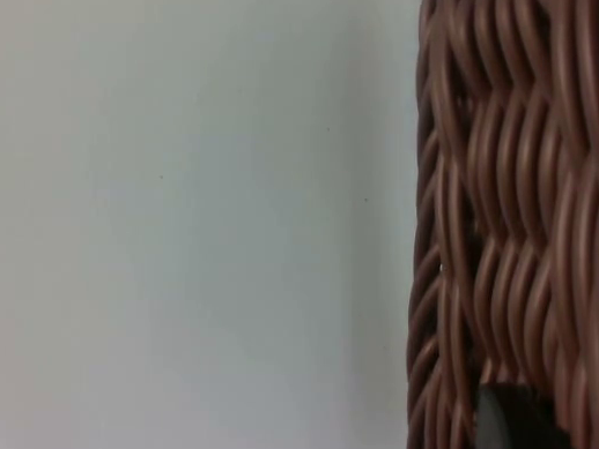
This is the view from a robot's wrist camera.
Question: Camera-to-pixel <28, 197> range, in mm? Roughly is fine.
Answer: 289 mm

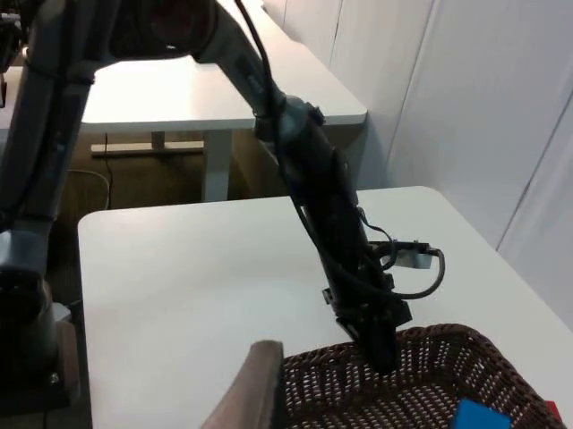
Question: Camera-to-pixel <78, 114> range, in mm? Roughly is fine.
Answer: 417 mm

